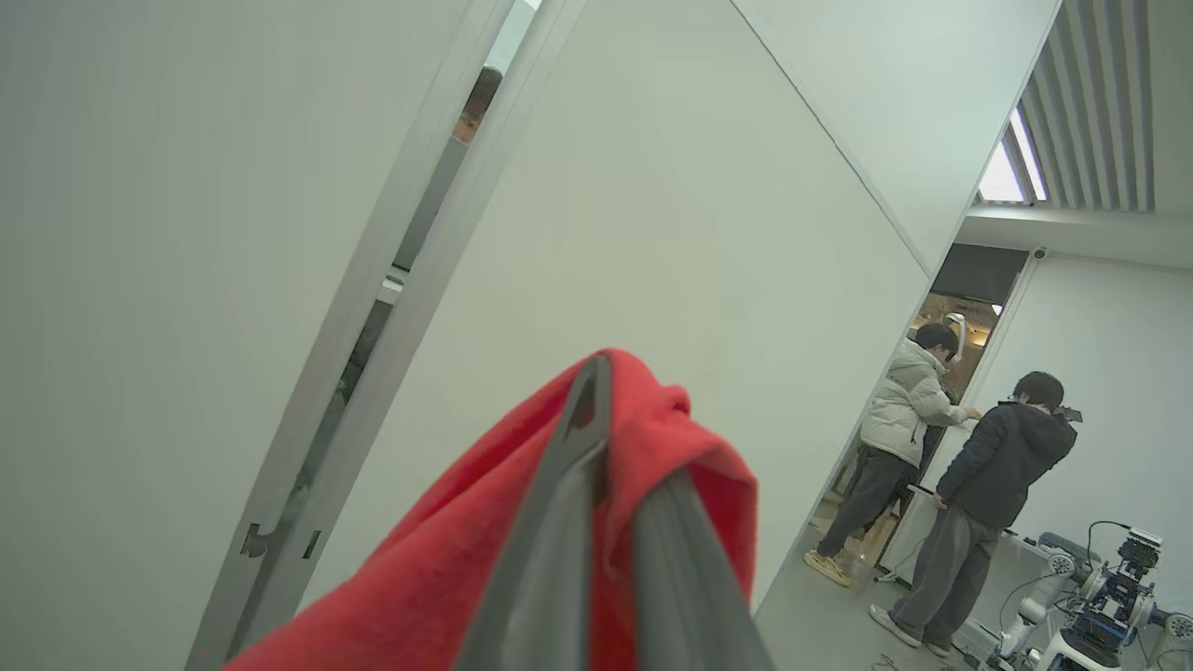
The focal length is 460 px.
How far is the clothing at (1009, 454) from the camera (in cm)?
211.2
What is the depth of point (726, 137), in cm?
58.5
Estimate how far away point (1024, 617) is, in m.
1.514
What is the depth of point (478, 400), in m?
0.515
